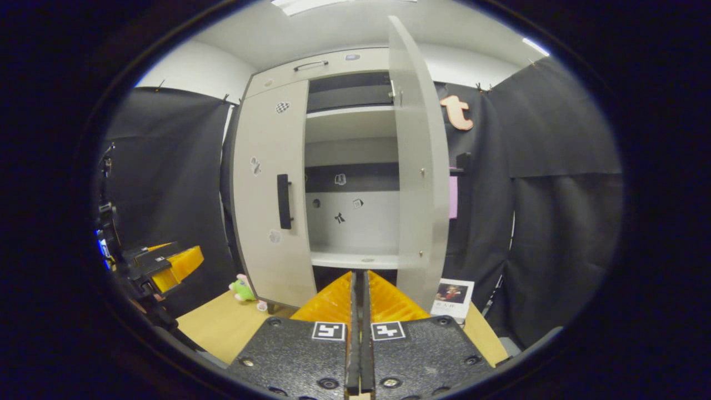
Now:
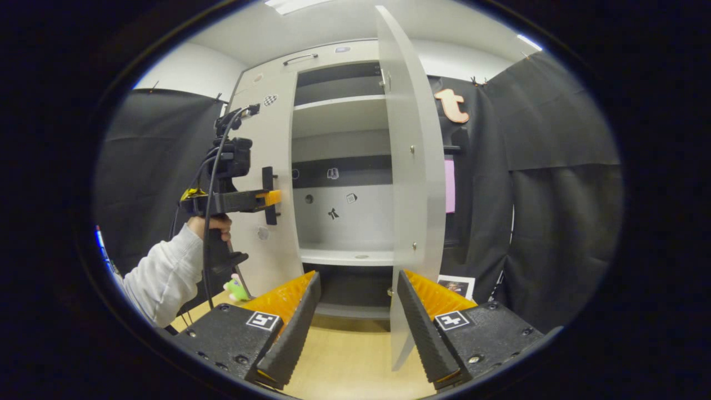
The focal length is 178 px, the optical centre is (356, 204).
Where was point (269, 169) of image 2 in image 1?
[284, 176]
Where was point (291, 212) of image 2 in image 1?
[303, 217]
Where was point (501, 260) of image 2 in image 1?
[500, 265]
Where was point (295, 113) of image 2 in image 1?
[307, 121]
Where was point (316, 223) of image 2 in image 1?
[323, 226]
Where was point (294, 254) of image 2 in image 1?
[305, 257]
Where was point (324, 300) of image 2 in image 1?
hidden
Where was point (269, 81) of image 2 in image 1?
[281, 88]
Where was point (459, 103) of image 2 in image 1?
[463, 110]
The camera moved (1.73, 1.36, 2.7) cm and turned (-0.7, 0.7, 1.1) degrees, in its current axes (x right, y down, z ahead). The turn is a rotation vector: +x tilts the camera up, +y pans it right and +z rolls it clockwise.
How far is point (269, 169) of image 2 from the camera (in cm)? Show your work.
Match in image 1: (284, 176)
Lens distortion: too large to triangulate
Depth by eye: about 35.6 cm
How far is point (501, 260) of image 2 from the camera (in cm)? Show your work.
Match in image 1: (500, 265)
Lens distortion: too large to triangulate
Depth by eye: about 82.8 cm
